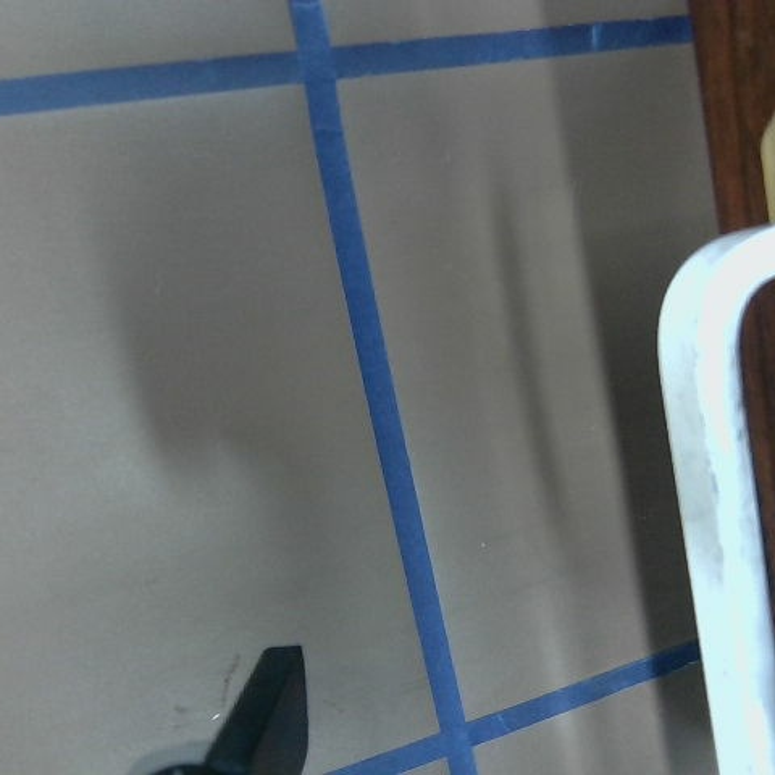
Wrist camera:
What's the depth to the smooth whitish handle in cm? Reply in plain English.
Answer: Measured from the camera, the smooth whitish handle is 13.4 cm away.
From the gripper's perspective, how far above or below its aim is the smooth whitish handle in cm? Reply in plain English.
Answer: To bring the jaws onto the smooth whitish handle vertically in the wrist view, the gripper should travel 7.8 cm up.
Q: lateral offset of the smooth whitish handle from the end effector's fingertips. Use cm. Reply in plain English.
Answer: Laterally, the smooth whitish handle lies away from the gripper tips by 3.1 cm right.
